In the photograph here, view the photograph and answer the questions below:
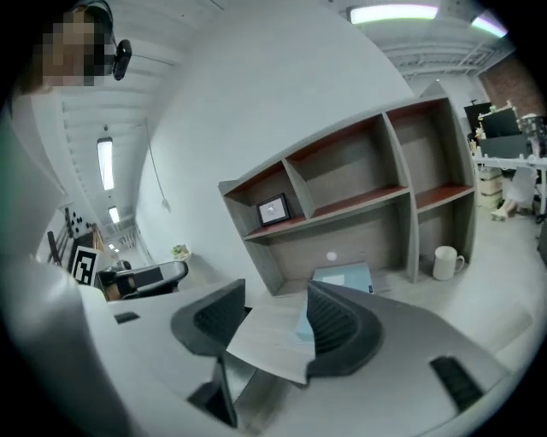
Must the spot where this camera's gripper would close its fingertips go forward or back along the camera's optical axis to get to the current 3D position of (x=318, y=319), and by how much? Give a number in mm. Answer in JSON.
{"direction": "back", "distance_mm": 35}

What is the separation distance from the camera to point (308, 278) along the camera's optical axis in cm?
62.6

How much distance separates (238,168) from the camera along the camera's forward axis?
61.8 cm

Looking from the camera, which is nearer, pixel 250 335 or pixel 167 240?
pixel 250 335

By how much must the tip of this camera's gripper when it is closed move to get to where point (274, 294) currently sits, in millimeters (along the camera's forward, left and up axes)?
(507, -1, -335)

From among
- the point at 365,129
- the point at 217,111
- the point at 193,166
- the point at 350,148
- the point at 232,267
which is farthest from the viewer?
the point at 232,267

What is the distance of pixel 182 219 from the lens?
42.13 inches

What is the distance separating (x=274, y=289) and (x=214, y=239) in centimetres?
57.8

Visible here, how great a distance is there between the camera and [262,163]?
1.785 ft

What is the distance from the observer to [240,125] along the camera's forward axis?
0.533 m

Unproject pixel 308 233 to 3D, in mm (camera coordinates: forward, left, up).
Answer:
(552, -141, -62)

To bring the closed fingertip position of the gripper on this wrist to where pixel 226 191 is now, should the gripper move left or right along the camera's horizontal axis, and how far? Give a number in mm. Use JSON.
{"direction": "left", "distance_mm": 197}

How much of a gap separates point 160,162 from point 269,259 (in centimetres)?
143.2

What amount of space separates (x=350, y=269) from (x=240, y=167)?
0.690 metres

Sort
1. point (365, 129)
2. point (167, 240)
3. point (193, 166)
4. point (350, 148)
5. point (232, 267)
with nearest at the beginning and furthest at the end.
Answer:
point (365, 129) → point (350, 148) → point (193, 166) → point (232, 267) → point (167, 240)

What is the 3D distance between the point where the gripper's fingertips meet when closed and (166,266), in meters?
0.144

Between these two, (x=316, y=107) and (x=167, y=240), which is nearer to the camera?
(x=316, y=107)

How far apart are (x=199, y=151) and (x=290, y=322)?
1036 mm

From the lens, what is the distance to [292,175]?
37.6 cm

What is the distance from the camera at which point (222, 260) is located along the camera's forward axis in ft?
3.164

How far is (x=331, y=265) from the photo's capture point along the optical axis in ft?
1.810

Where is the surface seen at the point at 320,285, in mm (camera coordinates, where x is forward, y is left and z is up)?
(78, -29, -44)

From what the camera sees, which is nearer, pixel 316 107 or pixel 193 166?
pixel 316 107

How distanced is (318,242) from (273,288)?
32.9 centimetres

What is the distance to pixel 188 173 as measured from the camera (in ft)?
2.694

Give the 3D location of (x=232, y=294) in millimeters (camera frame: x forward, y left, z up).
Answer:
(75, 28, -49)

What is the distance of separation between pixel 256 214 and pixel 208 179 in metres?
0.418
